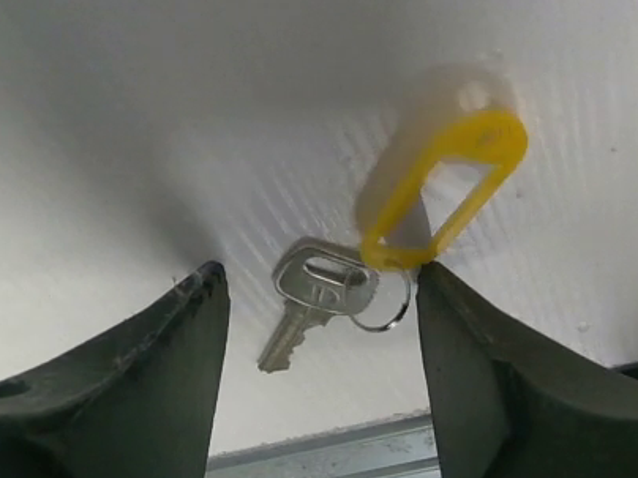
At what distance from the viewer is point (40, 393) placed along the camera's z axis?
7.2cm

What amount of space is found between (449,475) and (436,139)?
64mm

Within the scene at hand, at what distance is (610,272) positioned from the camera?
0.15 m

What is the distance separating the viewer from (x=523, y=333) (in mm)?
99

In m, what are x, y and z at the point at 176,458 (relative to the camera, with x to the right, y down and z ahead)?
(-0.022, 0.034, 0.099)

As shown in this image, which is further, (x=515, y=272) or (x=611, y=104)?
(x=515, y=272)

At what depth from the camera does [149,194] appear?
0.441 feet

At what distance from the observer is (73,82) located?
11.5cm

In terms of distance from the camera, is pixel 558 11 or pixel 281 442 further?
pixel 281 442

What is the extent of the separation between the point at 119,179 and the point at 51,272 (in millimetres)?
37

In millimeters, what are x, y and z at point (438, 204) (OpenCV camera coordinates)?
(26, -8, 136)

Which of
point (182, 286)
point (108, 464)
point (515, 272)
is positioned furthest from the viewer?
point (515, 272)

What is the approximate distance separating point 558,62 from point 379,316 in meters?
0.08

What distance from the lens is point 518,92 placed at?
0.12 metres

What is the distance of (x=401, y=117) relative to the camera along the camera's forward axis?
0.394 ft

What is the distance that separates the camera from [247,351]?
17.3cm

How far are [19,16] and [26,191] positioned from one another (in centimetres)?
4.1

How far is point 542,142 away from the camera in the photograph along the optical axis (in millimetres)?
124

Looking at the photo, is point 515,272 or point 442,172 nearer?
point 442,172

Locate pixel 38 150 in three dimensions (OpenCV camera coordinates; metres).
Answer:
(-0.058, -0.018, 0.126)

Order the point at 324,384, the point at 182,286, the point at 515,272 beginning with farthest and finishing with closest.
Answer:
the point at 324,384, the point at 515,272, the point at 182,286

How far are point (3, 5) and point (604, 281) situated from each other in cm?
14.5

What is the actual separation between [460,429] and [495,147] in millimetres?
56
